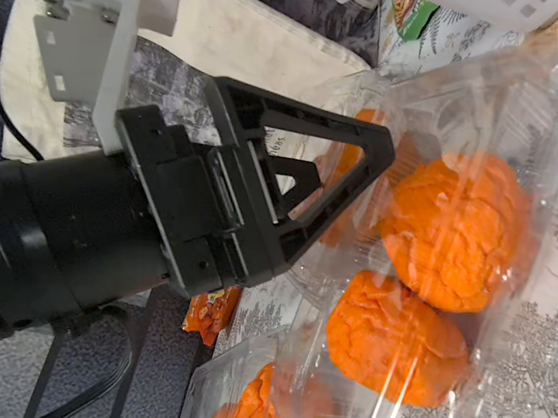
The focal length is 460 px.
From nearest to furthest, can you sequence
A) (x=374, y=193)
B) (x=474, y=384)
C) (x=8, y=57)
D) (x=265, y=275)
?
(x=265, y=275)
(x=474, y=384)
(x=374, y=193)
(x=8, y=57)

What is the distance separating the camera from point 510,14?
22.8 centimetres

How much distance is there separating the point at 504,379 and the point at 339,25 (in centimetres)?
44.7

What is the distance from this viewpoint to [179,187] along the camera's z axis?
0.182 m

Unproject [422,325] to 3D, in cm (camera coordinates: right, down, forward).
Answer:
(5.7, 4.4, 17.7)

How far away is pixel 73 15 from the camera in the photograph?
0.733 ft

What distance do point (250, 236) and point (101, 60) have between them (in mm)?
101

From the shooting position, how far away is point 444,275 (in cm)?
17.4

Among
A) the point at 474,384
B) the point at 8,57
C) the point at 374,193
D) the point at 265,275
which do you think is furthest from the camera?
the point at 8,57

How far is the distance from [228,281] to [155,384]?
2.063 feet

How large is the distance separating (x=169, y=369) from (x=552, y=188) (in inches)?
26.97

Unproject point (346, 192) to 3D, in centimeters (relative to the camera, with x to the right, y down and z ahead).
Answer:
(2.9, -0.6, 19.6)

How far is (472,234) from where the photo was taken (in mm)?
169

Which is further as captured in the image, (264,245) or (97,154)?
(97,154)

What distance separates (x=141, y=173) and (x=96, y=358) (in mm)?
632

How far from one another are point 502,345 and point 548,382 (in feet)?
0.102

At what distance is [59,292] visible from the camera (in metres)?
0.198

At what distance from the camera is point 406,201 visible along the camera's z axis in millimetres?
200

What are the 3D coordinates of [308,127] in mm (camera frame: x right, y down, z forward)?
(13, -30, 193)

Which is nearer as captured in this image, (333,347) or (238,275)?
(238,275)

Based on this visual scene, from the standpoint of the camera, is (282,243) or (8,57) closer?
(282,243)

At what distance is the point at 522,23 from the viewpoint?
0.765 ft

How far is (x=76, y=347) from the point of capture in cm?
73.9
